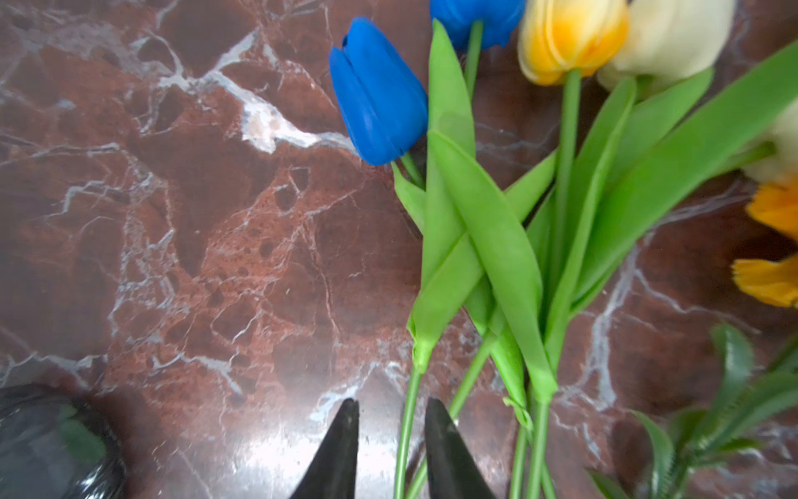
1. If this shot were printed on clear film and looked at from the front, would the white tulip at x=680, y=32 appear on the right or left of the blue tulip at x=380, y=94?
Right
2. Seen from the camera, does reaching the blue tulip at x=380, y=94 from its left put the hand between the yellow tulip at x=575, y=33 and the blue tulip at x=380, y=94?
No
